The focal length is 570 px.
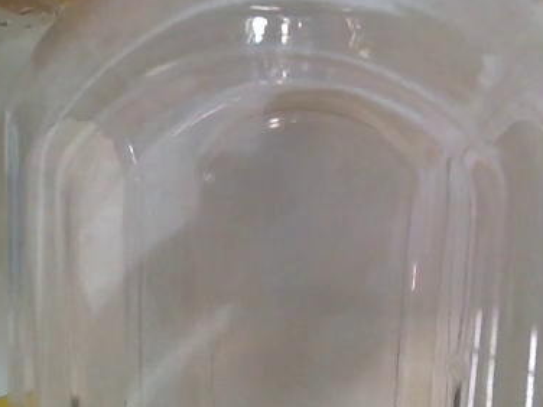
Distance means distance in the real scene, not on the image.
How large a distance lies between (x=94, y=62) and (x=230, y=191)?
0.046m

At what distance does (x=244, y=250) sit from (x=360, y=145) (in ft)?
0.119

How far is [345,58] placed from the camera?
0.131 m

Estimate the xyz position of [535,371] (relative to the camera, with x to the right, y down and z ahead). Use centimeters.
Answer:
(5.8, 3.7, 12.5)

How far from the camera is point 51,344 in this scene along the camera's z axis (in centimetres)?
13.7

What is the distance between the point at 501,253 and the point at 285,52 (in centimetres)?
6.7

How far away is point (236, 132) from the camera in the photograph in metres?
0.134

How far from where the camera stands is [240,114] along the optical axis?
0.134 m

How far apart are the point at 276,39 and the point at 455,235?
0.061 meters

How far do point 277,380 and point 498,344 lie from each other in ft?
0.166

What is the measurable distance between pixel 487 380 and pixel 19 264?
0.115 meters

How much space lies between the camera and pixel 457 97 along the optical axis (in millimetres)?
129

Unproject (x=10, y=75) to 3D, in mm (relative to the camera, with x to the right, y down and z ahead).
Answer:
(-67, -33, 145)

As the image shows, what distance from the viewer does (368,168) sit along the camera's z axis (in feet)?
0.430

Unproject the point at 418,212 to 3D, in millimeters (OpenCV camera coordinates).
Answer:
(34, 2, 130)

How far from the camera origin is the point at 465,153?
12.9cm

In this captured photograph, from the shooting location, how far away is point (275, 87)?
0.434 feet

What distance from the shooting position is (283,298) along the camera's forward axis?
0.133 meters
